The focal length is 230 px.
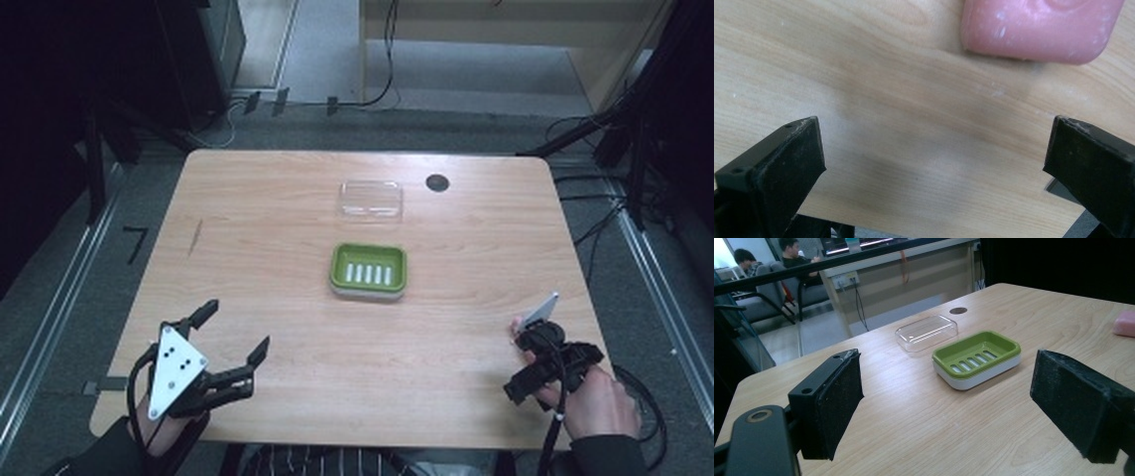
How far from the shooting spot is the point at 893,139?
0.377 feet

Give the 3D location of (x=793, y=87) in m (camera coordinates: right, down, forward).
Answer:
(-0.058, -0.014, 0.100)

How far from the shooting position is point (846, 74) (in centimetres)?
10.0

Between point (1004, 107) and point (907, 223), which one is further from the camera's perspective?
point (907, 223)

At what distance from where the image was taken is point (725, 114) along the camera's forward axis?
0.101 metres

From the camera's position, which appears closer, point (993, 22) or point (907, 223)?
point (993, 22)

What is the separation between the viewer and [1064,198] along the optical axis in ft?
0.465

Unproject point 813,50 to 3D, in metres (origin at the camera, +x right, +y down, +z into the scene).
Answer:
(-0.047, -0.029, 0.095)

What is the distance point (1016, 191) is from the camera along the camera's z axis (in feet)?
0.449

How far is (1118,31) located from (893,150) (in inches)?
4.82

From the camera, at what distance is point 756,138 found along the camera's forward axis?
10.7 cm

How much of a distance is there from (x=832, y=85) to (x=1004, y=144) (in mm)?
93

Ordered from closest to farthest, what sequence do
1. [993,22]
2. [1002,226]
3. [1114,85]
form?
1. [993,22]
2. [1114,85]
3. [1002,226]

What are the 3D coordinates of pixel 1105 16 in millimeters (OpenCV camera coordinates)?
(59, -34, 75)

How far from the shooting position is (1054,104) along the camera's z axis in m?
0.118

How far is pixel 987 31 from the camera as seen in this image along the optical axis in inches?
2.94

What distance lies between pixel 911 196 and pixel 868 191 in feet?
0.078

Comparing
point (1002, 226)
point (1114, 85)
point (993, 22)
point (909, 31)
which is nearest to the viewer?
point (993, 22)

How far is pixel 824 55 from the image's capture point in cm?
9.6

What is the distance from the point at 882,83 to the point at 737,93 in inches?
2.52

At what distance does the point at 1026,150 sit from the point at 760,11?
0.141 metres

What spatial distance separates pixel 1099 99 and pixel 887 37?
0.114 meters

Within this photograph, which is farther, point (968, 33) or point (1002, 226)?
point (1002, 226)
